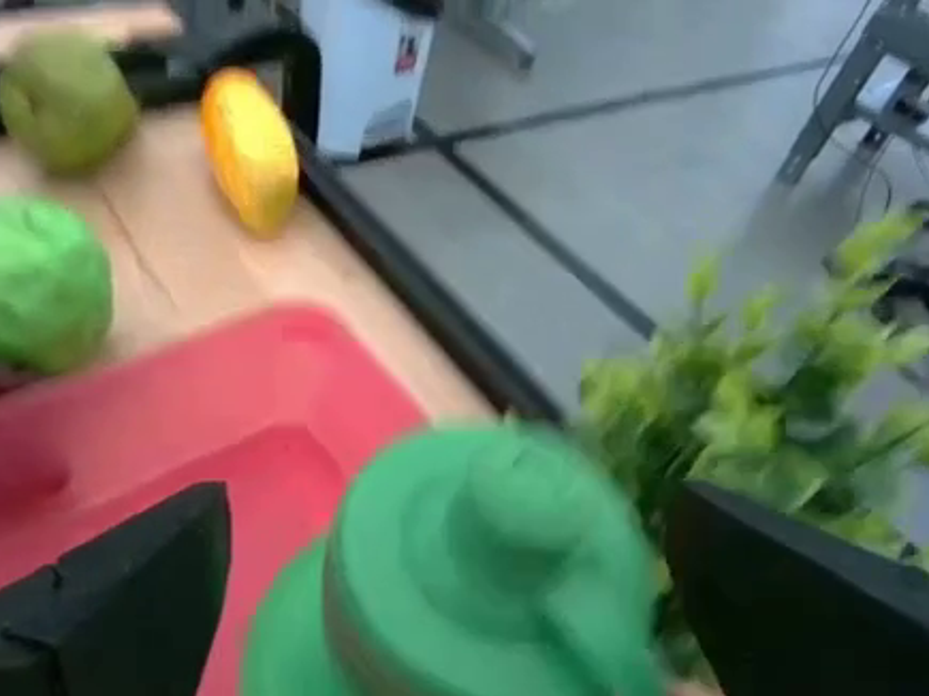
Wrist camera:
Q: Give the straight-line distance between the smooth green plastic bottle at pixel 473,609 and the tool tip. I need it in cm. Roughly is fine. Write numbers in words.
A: Two centimetres
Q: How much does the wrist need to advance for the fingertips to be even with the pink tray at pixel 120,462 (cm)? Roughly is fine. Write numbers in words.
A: Sixteen centimetres
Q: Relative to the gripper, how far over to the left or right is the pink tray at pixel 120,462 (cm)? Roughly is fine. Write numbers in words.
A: Left: twelve centimetres
